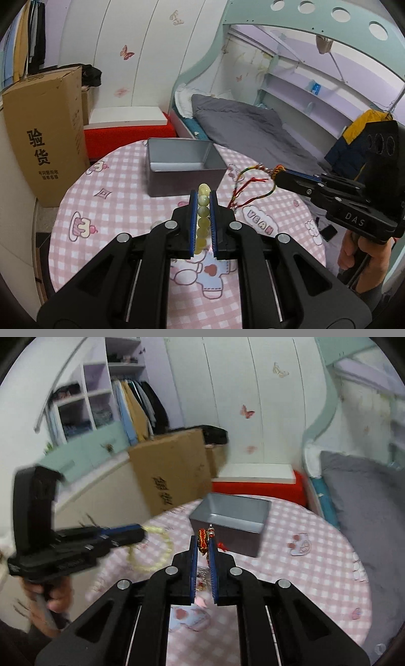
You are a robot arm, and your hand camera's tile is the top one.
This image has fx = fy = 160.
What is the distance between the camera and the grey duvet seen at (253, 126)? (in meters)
1.280 m or so.

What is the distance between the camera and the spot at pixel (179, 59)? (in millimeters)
1197 mm.

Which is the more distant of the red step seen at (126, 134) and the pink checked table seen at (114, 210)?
The red step is more distant.

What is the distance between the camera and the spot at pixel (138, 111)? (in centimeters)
That's 121.8 cm.

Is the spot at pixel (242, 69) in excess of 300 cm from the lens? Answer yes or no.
No

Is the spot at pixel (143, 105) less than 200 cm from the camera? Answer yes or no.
Yes

